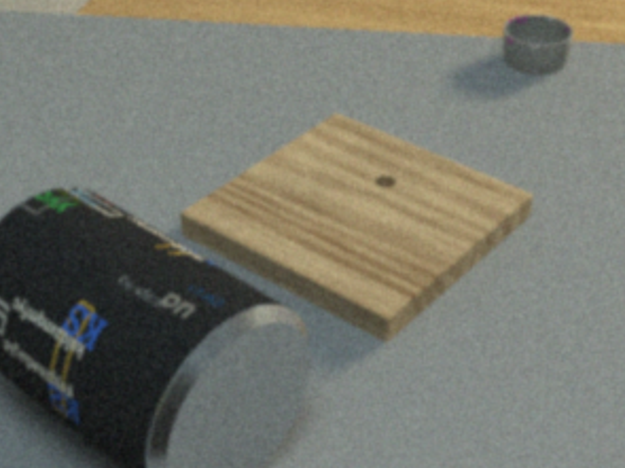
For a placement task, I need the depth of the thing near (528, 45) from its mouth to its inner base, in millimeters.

15 mm

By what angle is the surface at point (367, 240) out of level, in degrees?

0 degrees

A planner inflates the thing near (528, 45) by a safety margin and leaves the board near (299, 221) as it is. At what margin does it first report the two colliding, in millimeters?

113 mm

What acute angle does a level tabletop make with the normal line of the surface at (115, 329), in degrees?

56 degrees

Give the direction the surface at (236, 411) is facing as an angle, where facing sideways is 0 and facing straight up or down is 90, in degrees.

0 degrees

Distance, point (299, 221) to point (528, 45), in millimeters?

197 mm

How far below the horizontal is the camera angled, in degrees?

37 degrees

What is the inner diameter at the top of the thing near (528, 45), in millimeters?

36 mm

